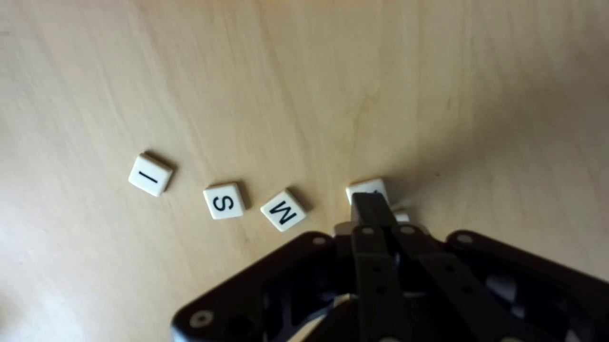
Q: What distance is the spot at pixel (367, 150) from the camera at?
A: Roughly 16.9 centimeters
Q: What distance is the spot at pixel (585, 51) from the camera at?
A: Roughly 14.3 centimeters
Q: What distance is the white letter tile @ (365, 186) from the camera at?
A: Roughly 17.5 centimeters
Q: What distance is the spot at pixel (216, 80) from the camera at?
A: Roughly 16.4 centimeters
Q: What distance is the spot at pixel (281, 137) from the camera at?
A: Roughly 17.1 centimeters
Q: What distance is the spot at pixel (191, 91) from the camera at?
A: Roughly 16.7 centimeters
